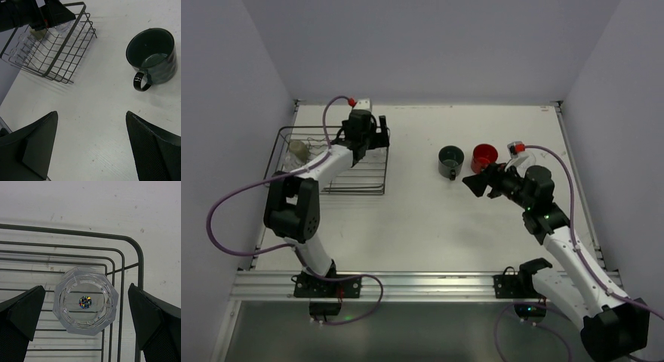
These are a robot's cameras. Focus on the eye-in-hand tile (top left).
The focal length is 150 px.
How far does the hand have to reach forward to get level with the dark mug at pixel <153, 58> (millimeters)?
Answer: 202 millimeters
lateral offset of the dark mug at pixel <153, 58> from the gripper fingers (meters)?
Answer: right 0.145 meters
